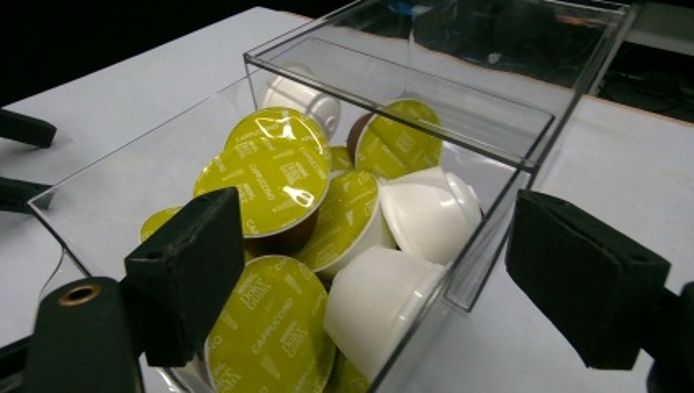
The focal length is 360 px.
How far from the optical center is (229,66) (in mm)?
422

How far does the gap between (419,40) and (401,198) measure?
23.2cm

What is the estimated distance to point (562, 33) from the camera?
24.9 centimetres

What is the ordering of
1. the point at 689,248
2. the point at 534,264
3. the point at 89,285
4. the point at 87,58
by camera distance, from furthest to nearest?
the point at 87,58 → the point at 689,248 → the point at 534,264 → the point at 89,285

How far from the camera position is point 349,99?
0.162 meters

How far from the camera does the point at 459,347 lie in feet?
0.622

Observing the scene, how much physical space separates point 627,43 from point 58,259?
2.315 metres

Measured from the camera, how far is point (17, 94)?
659mm

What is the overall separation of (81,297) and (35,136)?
33.8 cm

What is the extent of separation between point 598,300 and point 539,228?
0.020 meters

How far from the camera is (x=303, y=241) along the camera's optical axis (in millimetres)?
146

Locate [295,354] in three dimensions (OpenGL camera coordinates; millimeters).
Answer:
(-17, -53, -120)

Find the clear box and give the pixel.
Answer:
[524,154]

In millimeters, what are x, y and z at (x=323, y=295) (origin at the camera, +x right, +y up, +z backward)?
(-9, -38, -137)

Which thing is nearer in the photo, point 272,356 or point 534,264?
point 534,264

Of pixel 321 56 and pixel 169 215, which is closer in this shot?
pixel 169 215

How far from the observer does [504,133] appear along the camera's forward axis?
150 mm

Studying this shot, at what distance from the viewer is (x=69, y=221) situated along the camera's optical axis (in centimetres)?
14.3
